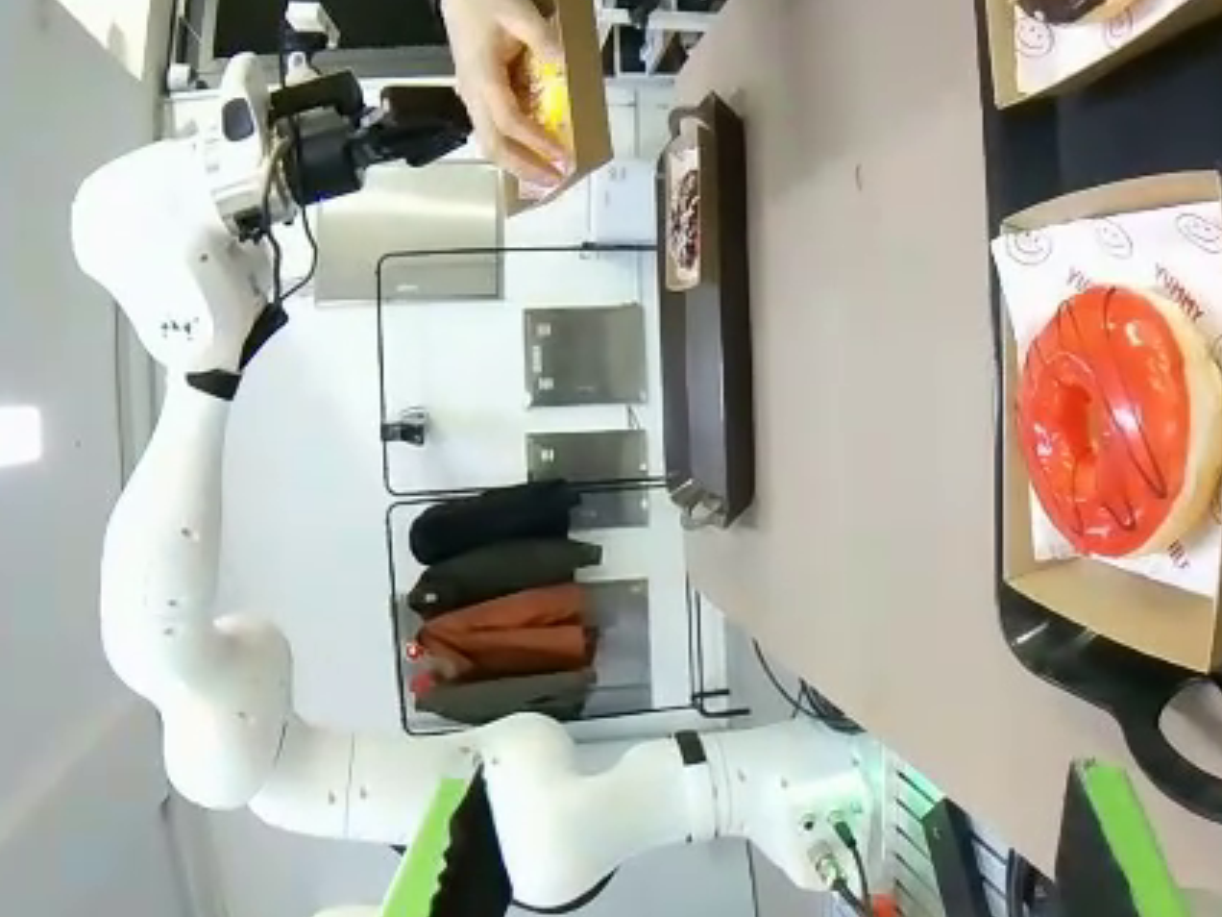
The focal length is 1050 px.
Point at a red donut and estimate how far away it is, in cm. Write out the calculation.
Location: (1119, 408)
Edges: (1121, 289), (1121, 555)
Size in pixels = 555 - 289 = 266 px
True size ≈ 8.7 cm
Depth = focal length × true size / size in pixels = 1050 × 8.7 / 266 = 34.3 cm
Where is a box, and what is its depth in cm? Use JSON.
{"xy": [1191, 630], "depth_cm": 30.5}
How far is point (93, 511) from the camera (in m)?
2.864
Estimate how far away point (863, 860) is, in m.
1.011
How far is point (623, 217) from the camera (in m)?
4.001
